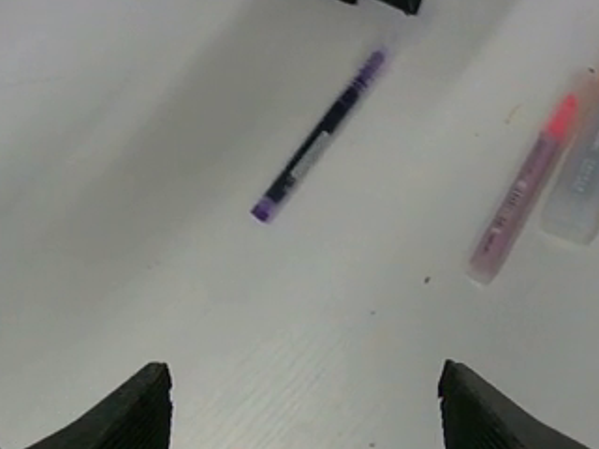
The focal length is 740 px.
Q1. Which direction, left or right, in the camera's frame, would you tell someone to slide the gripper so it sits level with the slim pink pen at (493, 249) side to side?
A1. right

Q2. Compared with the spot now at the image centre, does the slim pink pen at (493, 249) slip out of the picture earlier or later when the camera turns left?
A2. earlier

